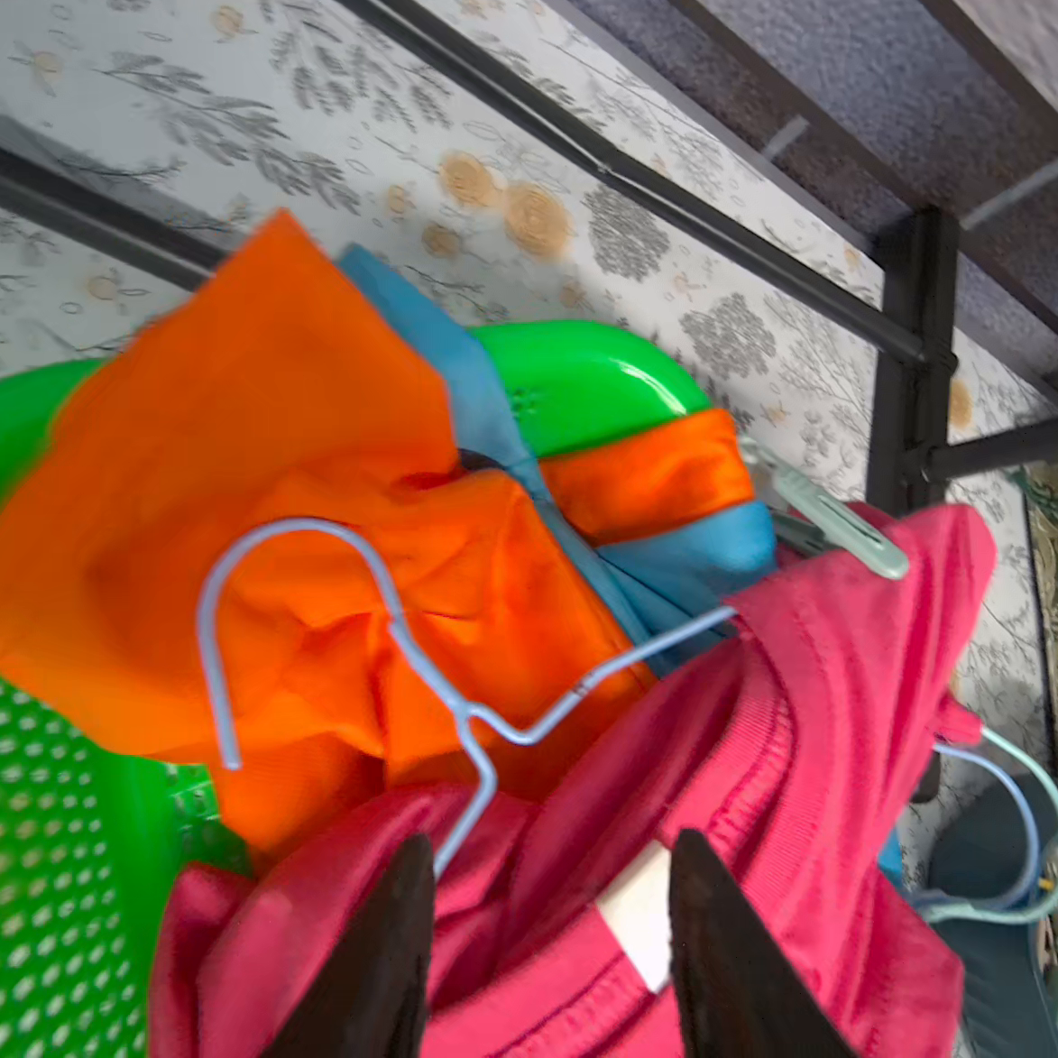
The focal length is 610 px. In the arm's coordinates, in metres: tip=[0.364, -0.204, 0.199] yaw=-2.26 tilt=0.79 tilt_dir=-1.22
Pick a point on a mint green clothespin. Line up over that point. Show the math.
Mint green clothespin: pixel (837, 522)
Going straight down, the gripper lands at: (375, 740)
Error right in the image: about 0.150 m
Error up in the image: about 0.069 m
Image right, in the arm's axes = (cos(yaw), sin(yaw)) = (cos(-2.26), sin(-2.26)) = (-0.636, -0.772)
Image up, in the arm's axes = (-sin(yaw), cos(yaw)) = (0.772, -0.636)
Move = error right * image right + error up * image up = 0.150 * (-0.636, -0.772) + 0.069 * (0.772, -0.636) = (-0.042, -0.160) m
New position = tip + move = (0.364, -0.204) + (-0.042, -0.160) = (0.322, -0.364) m
Length of the move = sqrt((-0.042)^2 + (-0.160)^2) = 0.165 m
Lined up already (within 0.02 m)? 0.165 >= 0.02, so no
